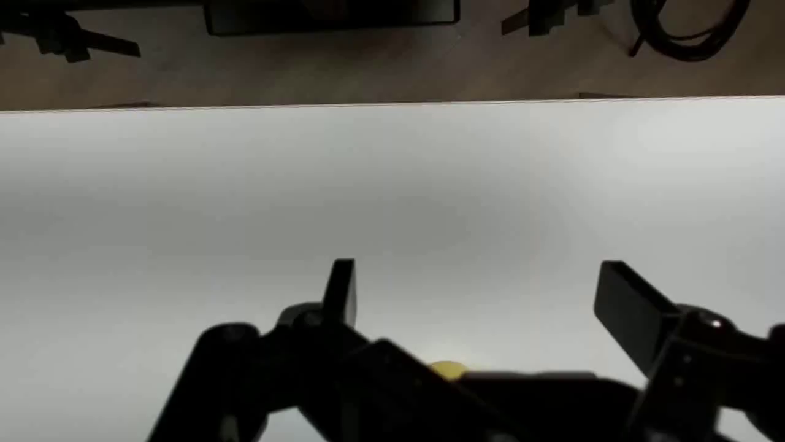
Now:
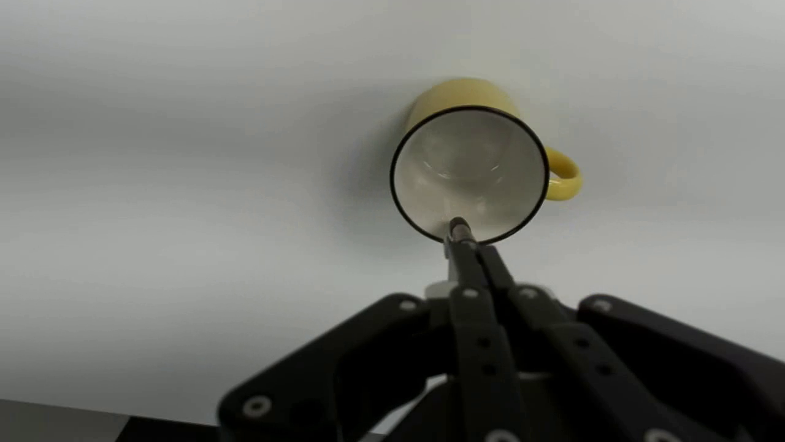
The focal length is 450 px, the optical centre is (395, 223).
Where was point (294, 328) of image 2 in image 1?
out of view
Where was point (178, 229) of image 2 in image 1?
out of view
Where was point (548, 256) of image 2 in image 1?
out of view
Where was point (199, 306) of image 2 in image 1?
out of view
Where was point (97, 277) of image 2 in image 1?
out of view
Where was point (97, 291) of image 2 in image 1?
out of view
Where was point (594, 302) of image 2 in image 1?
on the gripper
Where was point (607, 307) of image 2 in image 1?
on the gripper
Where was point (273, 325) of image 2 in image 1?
out of view
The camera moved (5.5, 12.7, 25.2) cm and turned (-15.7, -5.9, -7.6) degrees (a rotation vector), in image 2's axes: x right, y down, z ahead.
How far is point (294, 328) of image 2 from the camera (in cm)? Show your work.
Same point in image 1: out of view, so can't triangulate
Depth: about 49.3 cm
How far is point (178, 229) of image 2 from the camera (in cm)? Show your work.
Same point in image 1: out of view, so can't triangulate
Depth: about 42.6 cm
